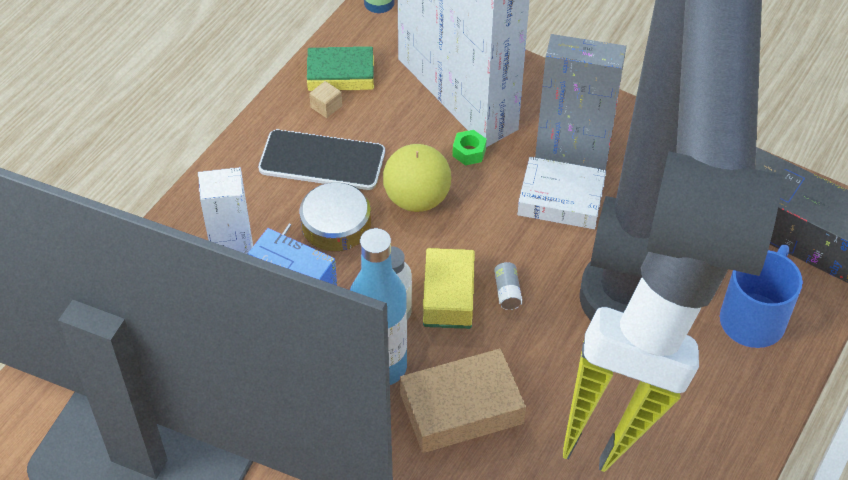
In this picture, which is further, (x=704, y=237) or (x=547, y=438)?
(x=547, y=438)

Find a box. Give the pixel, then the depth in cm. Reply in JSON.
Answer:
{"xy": [462, 400], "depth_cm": 148.1}

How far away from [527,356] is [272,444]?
35.4 centimetres

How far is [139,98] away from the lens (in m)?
2.715

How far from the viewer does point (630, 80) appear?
2.748 m

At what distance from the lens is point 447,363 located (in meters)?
1.509

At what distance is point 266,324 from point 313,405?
4.56 inches

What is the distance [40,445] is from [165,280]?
0.409 metres

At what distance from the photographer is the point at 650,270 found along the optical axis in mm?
1077

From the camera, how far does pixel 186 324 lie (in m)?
1.214

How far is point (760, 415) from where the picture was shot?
151.3 centimetres

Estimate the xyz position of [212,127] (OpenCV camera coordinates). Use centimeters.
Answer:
(-41.1, -21.9, 266.9)

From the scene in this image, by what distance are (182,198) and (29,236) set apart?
494 millimetres

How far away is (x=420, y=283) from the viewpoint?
1620 mm

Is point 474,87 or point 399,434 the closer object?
point 399,434

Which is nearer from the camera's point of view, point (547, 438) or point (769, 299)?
point (547, 438)

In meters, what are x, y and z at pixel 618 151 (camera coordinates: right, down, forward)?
(0.247, -0.113, 1.745)

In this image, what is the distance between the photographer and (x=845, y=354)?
2.358 meters
